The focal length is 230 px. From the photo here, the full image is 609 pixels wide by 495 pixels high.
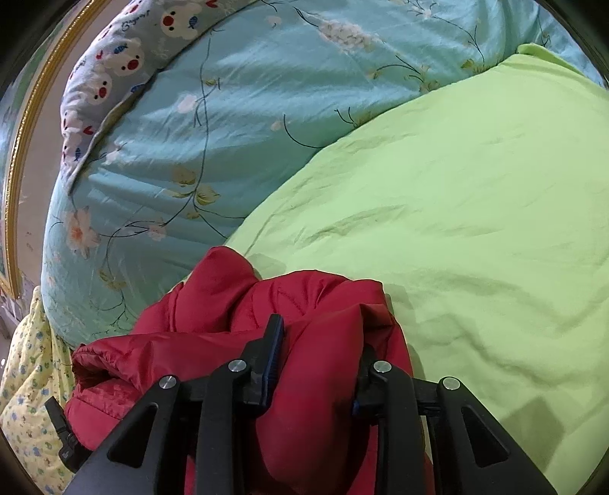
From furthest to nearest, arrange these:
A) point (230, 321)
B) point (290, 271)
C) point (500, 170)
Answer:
1. point (290, 271)
2. point (230, 321)
3. point (500, 170)

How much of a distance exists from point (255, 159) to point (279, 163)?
3.2 cm

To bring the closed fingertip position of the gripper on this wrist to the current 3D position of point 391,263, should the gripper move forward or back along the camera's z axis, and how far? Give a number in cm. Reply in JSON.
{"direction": "forward", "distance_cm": 3.4}

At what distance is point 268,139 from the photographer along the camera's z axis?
0.26 m

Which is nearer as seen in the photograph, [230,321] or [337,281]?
[337,281]

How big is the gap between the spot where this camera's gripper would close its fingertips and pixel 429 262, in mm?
88

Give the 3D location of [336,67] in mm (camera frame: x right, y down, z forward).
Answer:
(36, -248, 225)

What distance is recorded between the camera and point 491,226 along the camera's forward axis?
0.397ft

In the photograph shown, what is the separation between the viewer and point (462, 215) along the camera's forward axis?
0.460 feet

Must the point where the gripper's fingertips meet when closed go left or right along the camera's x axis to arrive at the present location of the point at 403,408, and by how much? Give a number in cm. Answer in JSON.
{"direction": "right", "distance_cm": 2.8}

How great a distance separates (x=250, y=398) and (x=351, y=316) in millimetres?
54

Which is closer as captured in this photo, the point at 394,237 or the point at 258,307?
the point at 394,237

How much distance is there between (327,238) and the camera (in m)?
0.22

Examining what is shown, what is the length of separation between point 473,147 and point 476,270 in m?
0.12

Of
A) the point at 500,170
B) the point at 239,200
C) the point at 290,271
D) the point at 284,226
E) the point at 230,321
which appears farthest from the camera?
the point at 239,200

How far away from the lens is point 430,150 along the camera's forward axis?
187 mm

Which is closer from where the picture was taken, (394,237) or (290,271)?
(394,237)

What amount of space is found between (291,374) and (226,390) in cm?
2.4

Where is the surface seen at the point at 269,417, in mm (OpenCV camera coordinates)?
(-13, 51, 64)

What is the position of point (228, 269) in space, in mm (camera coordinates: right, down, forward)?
(-77, 8, 219)

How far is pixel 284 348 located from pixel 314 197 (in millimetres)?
191

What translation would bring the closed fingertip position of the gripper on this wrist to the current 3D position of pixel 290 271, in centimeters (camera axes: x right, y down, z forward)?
(-1.8, -2.6, 10.0)

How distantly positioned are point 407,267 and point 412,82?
273 mm

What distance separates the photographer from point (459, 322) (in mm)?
112

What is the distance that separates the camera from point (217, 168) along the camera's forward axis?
271mm

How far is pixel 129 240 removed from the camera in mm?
296

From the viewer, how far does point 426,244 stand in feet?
0.49
